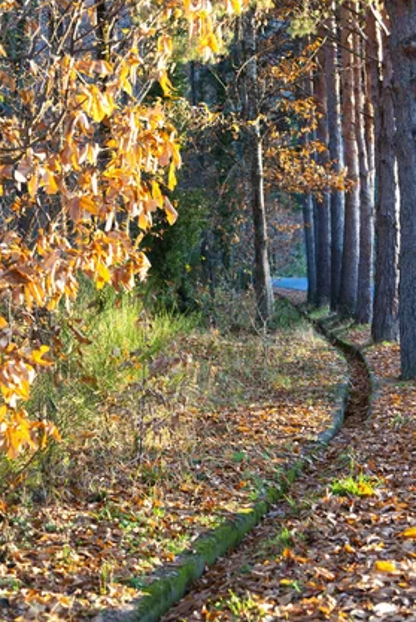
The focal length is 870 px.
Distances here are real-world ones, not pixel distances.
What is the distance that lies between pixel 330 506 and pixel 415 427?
2.60m

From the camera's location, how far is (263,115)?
17.4m

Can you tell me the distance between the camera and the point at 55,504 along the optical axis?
21.2ft

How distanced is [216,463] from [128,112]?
177 inches

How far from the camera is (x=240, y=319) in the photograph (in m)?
15.8

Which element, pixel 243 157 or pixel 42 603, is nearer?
pixel 42 603

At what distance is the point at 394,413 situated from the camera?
9.47 m

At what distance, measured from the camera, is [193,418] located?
9.26 meters

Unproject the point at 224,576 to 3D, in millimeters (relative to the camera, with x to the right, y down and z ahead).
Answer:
(108, 1737, 5720)

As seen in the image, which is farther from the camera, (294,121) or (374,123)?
(294,121)

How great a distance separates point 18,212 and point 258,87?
13504 millimetres

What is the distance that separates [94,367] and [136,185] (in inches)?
171

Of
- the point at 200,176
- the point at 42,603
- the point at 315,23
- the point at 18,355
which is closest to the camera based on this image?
the point at 18,355

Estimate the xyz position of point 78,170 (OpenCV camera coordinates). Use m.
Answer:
(-0.66, -0.72, 4.44)

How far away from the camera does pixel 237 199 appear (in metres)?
25.9

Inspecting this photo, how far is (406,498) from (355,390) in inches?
231

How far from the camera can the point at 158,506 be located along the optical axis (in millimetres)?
6691

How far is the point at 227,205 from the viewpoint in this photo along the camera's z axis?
25.0m

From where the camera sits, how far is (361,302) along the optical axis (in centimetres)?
2002

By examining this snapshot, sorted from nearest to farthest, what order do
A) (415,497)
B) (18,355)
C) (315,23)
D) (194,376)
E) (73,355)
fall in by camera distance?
(18,355) → (415,497) → (73,355) → (194,376) → (315,23)

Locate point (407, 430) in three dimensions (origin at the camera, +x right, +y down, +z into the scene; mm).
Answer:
(2001, 1194, 8684)

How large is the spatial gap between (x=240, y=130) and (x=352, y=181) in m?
2.71

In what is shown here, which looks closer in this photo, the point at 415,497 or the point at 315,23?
the point at 415,497
